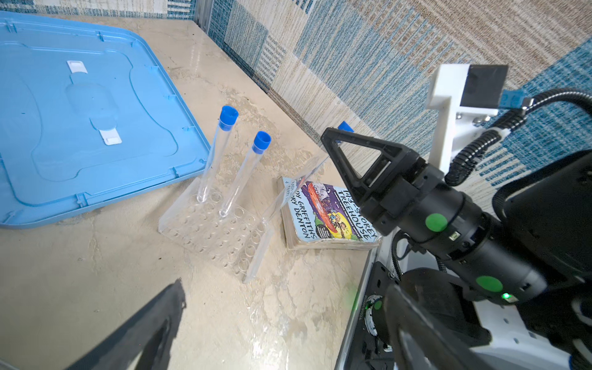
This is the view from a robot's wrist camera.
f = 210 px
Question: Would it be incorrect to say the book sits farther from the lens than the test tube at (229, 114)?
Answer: No

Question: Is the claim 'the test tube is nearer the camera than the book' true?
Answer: Yes

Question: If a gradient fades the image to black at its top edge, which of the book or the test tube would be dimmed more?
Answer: The test tube

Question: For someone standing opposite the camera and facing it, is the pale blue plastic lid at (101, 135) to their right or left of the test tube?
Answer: Right

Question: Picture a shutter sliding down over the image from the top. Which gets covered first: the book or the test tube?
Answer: The test tube

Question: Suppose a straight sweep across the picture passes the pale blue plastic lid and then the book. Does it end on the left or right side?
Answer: Right

